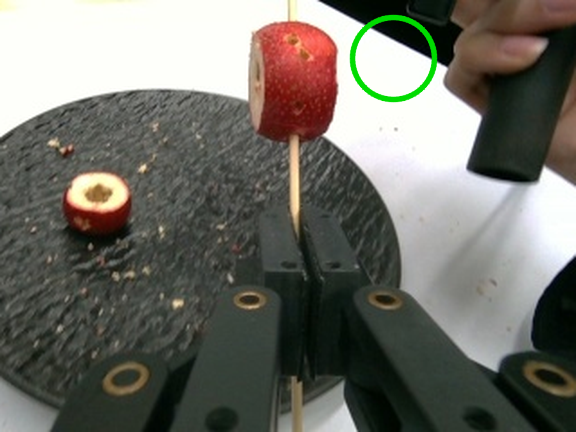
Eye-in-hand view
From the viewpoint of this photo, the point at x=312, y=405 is 15.7 cm away.
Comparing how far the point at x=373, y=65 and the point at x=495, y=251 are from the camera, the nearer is the point at x=495, y=251.
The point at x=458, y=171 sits 31.2 cm from the camera.
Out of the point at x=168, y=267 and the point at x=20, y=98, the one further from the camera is the point at x=20, y=98.
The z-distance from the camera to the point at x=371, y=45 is 46.8 cm.
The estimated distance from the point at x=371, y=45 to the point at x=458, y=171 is 23.0 cm.
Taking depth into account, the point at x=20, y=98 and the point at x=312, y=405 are 26.0 cm apart.
